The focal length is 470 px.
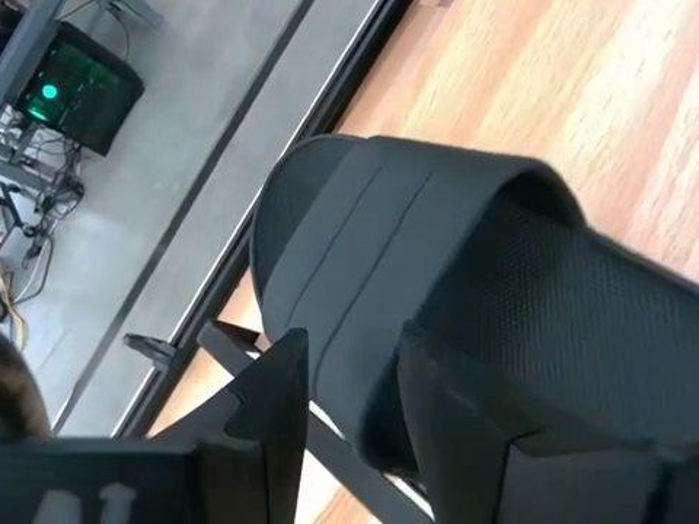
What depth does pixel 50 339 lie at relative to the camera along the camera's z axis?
2217 mm

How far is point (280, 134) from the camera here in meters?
1.779

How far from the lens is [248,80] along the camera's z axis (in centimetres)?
200.0

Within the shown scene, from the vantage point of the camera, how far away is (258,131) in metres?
1.853

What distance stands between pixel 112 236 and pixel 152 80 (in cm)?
89.9

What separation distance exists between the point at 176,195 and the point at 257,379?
210.7 cm

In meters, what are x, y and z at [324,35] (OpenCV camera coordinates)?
(-0.102, -0.874, 1.821)

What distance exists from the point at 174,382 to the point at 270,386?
1.355 feet

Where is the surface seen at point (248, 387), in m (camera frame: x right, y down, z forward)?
(-0.016, 0.020, 0.073)

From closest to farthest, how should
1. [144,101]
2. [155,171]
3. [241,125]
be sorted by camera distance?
[241,125] < [155,171] < [144,101]

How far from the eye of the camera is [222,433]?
5.9cm

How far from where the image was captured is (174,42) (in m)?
2.470

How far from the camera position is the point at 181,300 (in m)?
1.789

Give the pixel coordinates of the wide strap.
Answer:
[405,240]

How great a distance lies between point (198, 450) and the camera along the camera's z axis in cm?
3.5

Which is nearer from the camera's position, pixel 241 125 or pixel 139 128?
pixel 241 125

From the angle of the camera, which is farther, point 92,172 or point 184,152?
point 92,172

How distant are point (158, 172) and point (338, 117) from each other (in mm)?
1945
